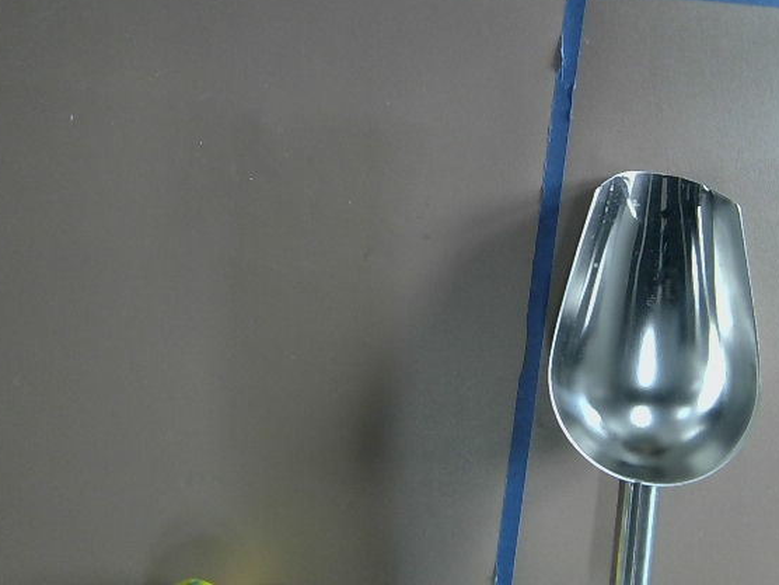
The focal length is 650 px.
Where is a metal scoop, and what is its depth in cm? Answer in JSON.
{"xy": [653, 364], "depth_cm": 30.4}
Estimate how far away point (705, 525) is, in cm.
34.5
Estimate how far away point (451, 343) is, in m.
0.34
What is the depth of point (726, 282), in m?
0.31
